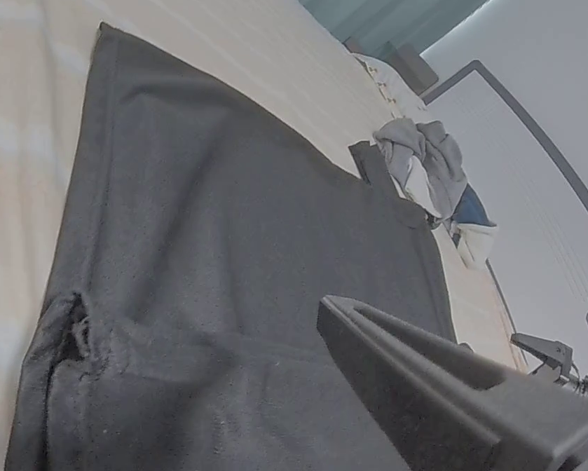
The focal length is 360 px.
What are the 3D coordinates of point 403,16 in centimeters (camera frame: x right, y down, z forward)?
(65.4, -108.0, 176.7)

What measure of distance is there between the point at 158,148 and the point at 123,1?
0.496 feet

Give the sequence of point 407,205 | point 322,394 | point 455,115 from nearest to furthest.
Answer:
point 322,394, point 407,205, point 455,115

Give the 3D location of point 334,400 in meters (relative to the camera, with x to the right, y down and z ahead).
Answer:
(0.027, 0.094, 0.218)

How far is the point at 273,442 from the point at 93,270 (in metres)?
0.111

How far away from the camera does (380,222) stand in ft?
1.480

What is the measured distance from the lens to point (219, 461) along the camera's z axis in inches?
5.33

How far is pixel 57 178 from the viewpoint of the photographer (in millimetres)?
122

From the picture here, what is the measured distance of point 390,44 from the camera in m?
1.906

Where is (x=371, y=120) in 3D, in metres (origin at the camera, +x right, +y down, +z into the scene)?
(0.192, -0.257, 0.861)

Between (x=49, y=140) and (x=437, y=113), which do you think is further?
(x=437, y=113)

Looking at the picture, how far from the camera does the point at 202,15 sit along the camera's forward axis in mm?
330

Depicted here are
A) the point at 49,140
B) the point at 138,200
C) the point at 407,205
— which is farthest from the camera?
the point at 407,205

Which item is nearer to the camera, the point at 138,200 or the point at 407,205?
the point at 138,200

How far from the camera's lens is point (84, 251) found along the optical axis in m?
0.120

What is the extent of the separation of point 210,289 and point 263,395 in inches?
2.14

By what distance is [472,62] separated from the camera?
1800mm

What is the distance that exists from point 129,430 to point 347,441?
5.80 inches

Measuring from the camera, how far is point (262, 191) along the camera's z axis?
0.799ft

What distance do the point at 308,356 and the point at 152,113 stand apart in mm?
160

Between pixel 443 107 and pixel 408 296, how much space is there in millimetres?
1608

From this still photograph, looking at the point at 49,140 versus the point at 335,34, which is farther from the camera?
the point at 335,34

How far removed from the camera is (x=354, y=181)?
434 millimetres
